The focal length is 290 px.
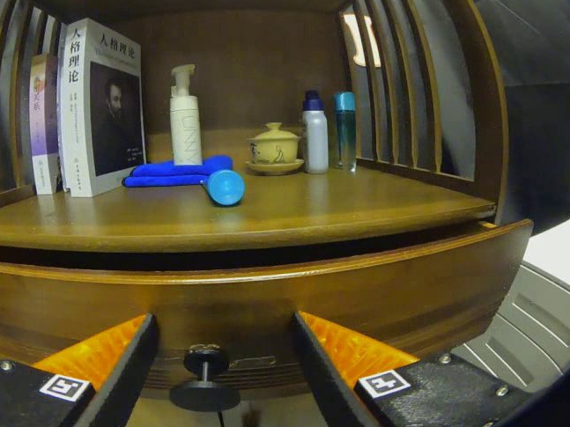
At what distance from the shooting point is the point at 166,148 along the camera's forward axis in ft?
1.529

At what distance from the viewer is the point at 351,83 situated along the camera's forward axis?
478 millimetres

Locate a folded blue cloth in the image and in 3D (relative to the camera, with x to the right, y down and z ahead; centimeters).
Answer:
(177, 172), at (-13.7, -6.1, 34.8)

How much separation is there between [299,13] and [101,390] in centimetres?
64.5

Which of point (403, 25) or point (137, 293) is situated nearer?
point (137, 293)

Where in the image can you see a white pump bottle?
(185, 119)

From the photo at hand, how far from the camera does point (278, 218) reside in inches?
8.35

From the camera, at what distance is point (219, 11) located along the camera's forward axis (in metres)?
0.407

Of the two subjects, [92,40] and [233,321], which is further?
[92,40]

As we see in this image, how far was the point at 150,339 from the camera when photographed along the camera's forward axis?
116mm

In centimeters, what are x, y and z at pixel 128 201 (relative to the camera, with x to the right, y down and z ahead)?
(-15.9, -1.3, 26.4)

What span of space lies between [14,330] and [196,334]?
13.3cm

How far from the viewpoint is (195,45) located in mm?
421

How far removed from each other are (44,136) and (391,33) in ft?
1.679

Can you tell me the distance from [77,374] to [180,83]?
0.420 metres

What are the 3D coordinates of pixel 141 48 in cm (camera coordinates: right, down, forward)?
(-24.6, -35.0, 39.8)

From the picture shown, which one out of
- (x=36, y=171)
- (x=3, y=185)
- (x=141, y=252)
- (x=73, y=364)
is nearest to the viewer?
(x=73, y=364)

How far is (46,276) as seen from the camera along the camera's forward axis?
11.0 cm

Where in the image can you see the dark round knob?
[204,377]

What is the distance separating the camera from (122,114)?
34.0 cm

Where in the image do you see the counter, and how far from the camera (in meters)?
(336, 207), 0.242 meters
